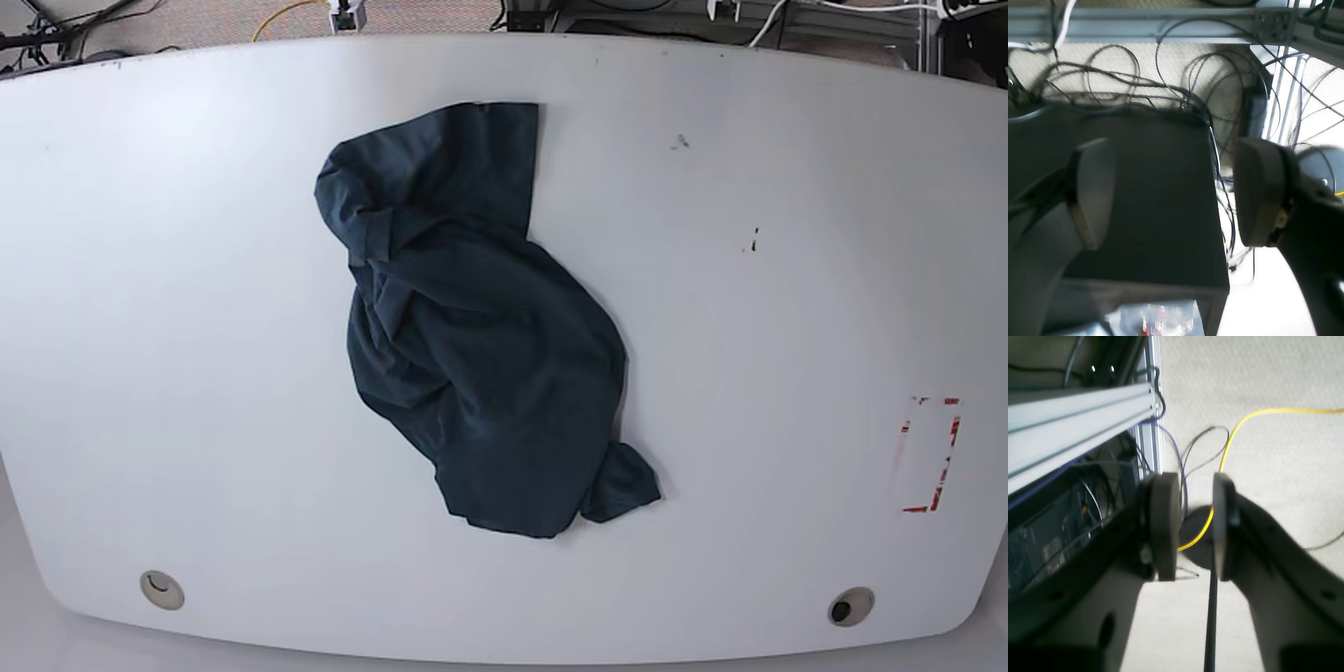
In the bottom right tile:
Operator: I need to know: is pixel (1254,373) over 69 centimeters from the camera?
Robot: no
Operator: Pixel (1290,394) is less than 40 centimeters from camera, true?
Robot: no
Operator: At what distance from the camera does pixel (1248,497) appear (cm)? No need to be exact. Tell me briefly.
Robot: 69 centimeters from the camera.
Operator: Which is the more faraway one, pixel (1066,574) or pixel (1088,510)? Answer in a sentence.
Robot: That would be pixel (1088,510).
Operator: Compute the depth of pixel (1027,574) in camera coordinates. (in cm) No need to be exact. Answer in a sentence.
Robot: It's about 50 centimeters away.
